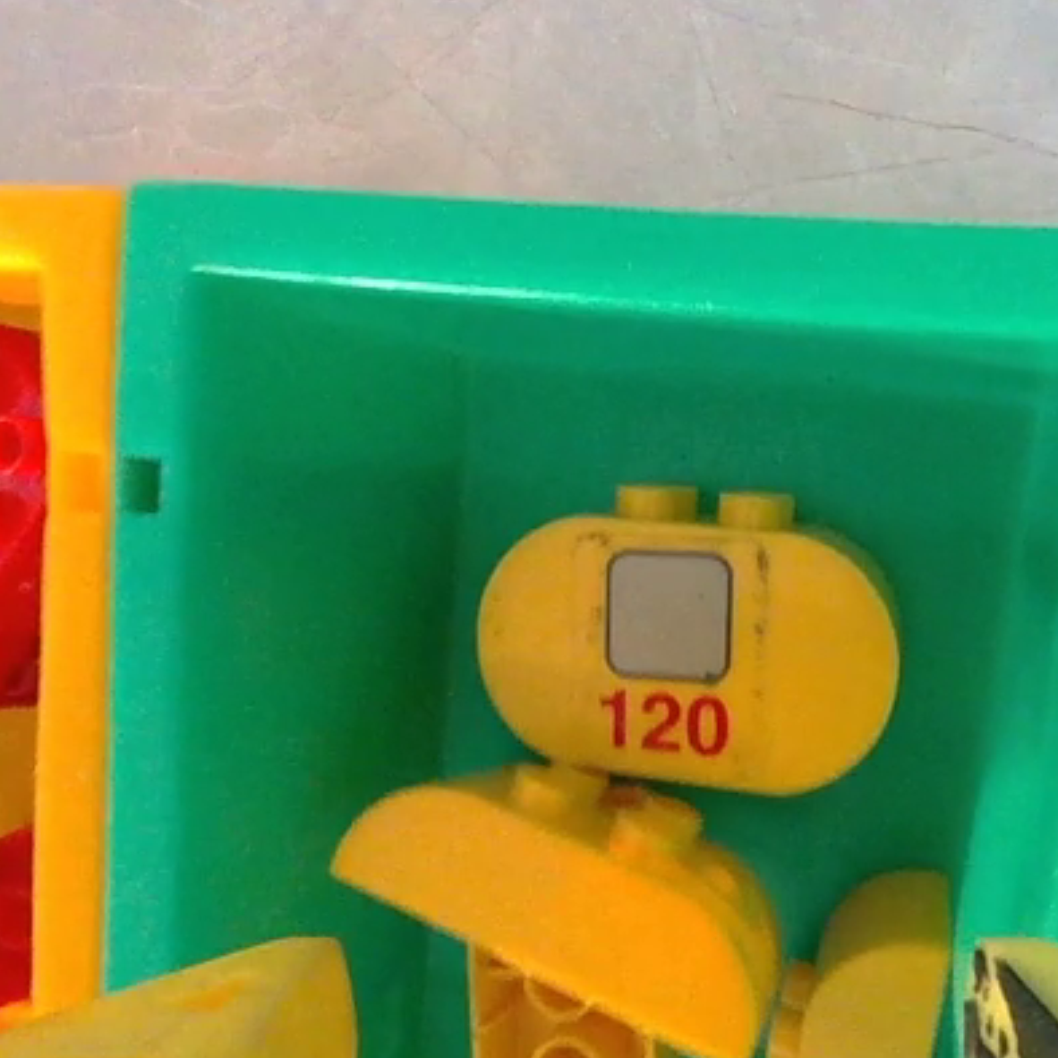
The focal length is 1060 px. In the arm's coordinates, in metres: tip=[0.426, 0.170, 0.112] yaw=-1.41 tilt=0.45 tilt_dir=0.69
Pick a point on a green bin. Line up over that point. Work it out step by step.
Green bin: at (275, 484)
Spot straight below the gripper: (760, 802)
Gap right in the picture ~ -0.061 m
Gap up in the picture ~ 0.047 m
Picture right, in the arm's axes = (cos(yaw), sin(yaw)) = (cos(-1.41), sin(-1.41)) = (0.160, -0.987)
Picture up, in the arm's axes = (-sin(yaw), cos(yaw)) = (0.987, 0.160)
Move = gap right * picture right + gap up * picture up = -0.061 * (0.160, -0.987) + 0.047 * (0.987, 0.160) = (0.037, 0.068) m
Target = tip + move = (0.426, 0.170) + (0.037, 0.068) = (0.463, 0.238) m
Distance to move = sqrt(0.037**2 + 0.068**2) = 0.077 m
Lined up to begin with (within 0.02 m)? 0.077 >= 0.02, so no
